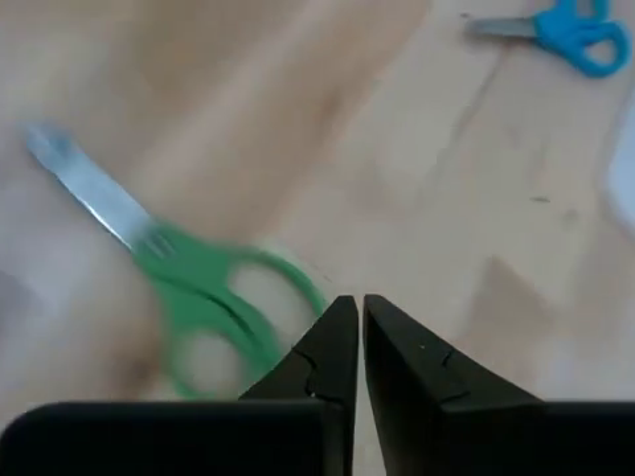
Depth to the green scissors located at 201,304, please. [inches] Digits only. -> 5.7
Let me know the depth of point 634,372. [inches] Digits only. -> 8.2
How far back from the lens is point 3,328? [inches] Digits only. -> 5.0
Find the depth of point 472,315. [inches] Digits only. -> 7.2
